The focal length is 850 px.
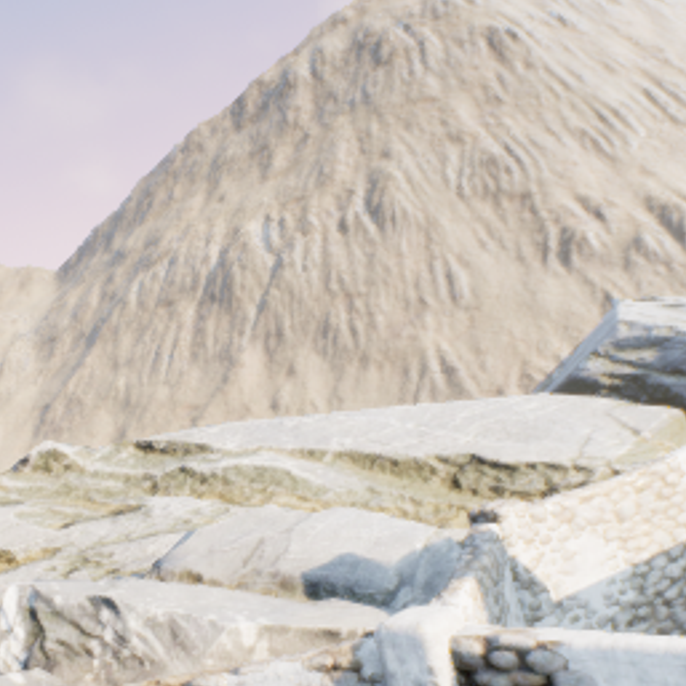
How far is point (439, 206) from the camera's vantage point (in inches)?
2613

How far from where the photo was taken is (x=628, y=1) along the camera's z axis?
84016 mm

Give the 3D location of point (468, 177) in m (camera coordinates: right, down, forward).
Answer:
(8.33, -11.59, 67.59)

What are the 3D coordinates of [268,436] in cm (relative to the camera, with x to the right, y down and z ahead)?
(-190, 231, 2055)

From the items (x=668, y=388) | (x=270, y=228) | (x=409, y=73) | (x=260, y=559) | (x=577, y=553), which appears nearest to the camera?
(x=260, y=559)

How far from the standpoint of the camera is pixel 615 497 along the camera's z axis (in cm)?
1579

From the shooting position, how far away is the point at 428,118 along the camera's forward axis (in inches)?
2972

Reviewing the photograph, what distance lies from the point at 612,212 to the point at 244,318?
2529 centimetres

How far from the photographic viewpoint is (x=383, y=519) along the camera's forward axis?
13.8 m

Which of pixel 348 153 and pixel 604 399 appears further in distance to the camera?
pixel 348 153

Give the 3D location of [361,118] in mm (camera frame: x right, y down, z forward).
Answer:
(772, -19446, 81098)

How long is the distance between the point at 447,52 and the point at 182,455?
69.1 metres

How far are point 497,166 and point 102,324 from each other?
35696mm

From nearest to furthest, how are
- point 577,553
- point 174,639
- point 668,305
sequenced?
point 174,639 < point 577,553 < point 668,305

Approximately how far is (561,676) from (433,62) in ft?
259

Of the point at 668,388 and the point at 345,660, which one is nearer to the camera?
the point at 345,660

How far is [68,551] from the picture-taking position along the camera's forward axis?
15.2m

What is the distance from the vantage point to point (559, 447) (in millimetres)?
20589

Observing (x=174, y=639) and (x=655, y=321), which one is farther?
(x=655, y=321)

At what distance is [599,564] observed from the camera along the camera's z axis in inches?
599

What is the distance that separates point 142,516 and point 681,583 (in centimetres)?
999

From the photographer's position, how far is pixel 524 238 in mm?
60780

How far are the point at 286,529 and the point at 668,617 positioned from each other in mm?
7170
